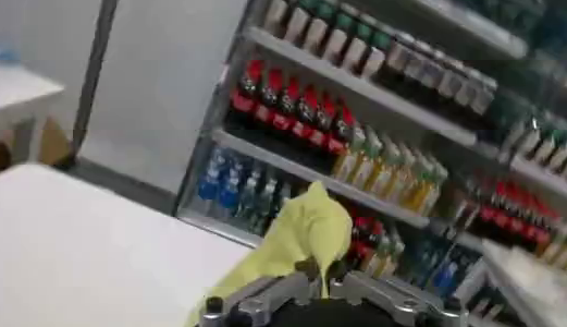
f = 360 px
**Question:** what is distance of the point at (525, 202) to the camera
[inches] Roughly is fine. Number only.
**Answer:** 56

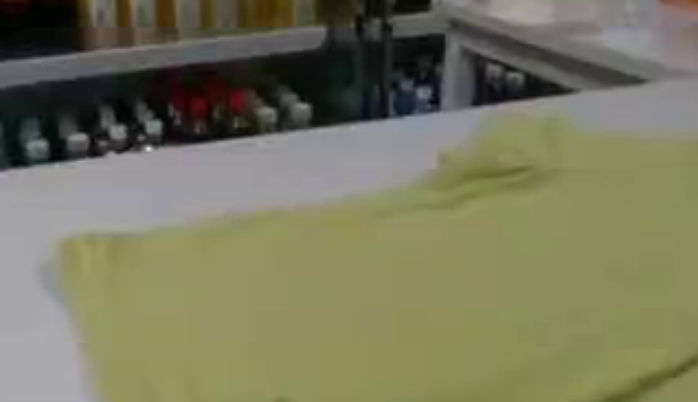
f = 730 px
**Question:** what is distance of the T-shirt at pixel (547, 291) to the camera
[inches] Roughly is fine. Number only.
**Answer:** 16

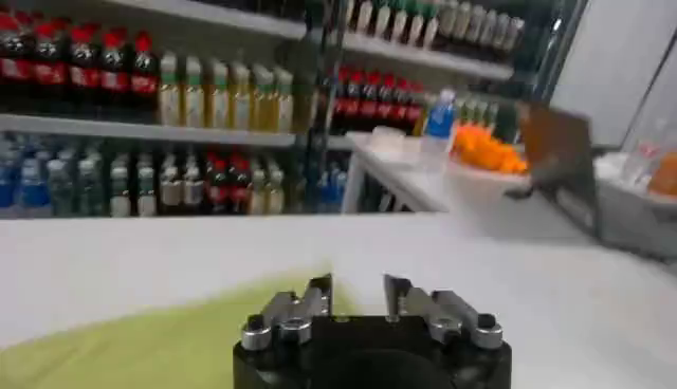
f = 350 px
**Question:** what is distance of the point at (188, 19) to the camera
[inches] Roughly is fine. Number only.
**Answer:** 49

